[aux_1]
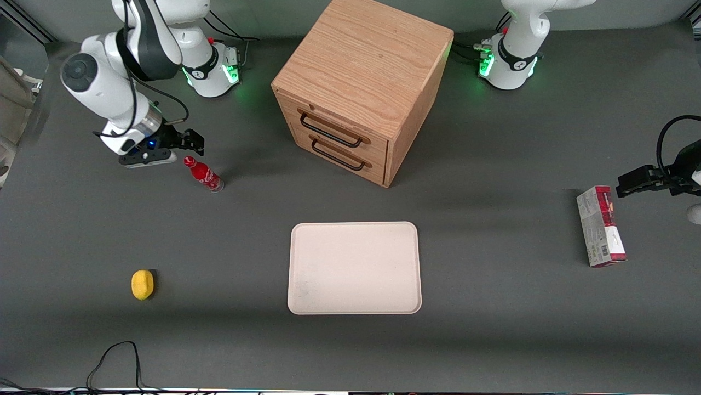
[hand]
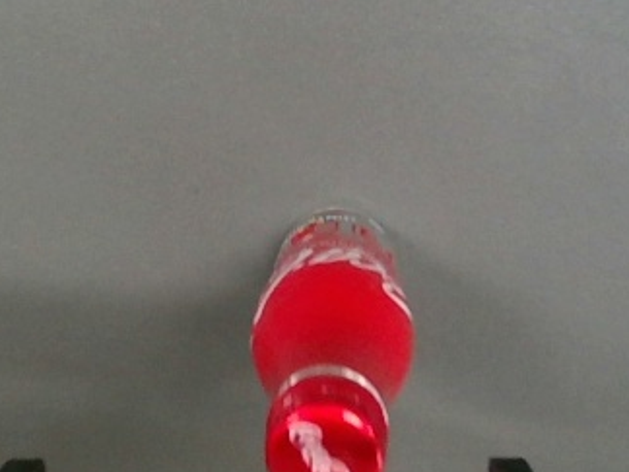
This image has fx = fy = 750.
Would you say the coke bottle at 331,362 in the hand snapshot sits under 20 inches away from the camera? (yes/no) yes
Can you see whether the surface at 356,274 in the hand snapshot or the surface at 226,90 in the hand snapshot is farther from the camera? the surface at 226,90 in the hand snapshot
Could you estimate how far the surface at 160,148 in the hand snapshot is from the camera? ~13.1 inches
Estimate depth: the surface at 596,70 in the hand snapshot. ~12.7 inches
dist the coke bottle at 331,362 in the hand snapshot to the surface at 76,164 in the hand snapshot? ~7.6 inches
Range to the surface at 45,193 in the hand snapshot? ~13.2 inches
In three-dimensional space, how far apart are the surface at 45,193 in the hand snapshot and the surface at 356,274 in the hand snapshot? ~6.8 inches
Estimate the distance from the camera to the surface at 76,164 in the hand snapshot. ~13.1 inches
